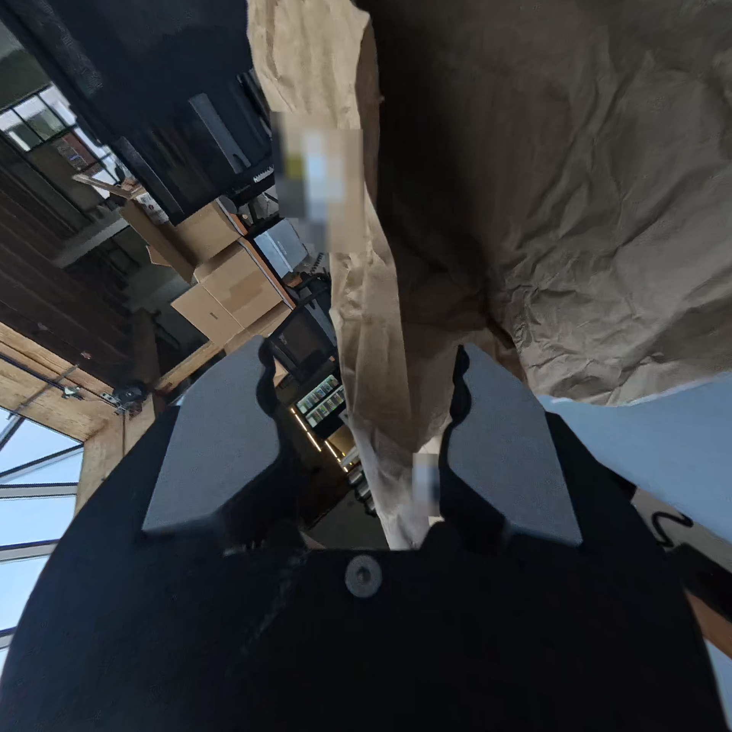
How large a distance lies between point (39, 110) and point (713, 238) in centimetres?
812.2

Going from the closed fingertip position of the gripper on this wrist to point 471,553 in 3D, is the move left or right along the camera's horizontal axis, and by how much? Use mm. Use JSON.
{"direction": "right", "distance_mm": 18}

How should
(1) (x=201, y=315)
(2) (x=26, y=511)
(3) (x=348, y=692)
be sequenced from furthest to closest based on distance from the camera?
(2) (x=26, y=511)
(1) (x=201, y=315)
(3) (x=348, y=692)

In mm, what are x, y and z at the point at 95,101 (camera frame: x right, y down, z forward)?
(-374, -365, 425)

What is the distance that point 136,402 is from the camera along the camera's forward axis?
14.611 ft

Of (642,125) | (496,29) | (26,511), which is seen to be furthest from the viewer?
(26,511)

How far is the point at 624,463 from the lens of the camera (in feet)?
1.322

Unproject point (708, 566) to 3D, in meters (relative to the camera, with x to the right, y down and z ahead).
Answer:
(0.499, 0.293, 0.448)

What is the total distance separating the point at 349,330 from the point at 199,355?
5268mm

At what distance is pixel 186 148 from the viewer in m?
1.283

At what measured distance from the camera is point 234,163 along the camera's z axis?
4.695ft

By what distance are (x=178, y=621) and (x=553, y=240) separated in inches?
12.61

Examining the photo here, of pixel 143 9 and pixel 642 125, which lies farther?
pixel 143 9

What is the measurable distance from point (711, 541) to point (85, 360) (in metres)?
5.805

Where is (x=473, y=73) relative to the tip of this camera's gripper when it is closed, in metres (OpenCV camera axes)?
(0.078, -0.200, 0.079)

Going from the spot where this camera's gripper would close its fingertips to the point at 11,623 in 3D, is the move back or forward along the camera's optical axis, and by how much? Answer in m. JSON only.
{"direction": "forward", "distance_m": 2.681}

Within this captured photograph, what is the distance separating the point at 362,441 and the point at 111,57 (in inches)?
24.49

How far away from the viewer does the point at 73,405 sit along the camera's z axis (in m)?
4.124

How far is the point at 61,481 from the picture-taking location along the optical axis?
4.048 m

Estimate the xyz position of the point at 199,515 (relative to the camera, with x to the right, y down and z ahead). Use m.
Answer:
(-0.032, 0.029, 0.060)

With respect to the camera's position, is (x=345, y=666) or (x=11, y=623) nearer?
(x=345, y=666)

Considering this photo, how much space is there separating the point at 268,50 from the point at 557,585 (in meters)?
0.297

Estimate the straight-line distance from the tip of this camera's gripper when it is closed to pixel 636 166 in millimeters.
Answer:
203

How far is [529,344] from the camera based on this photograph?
1.074 feet

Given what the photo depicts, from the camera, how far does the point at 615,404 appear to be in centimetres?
25.5

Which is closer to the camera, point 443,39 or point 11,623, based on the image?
point 443,39

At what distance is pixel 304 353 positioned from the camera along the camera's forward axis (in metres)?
2.138
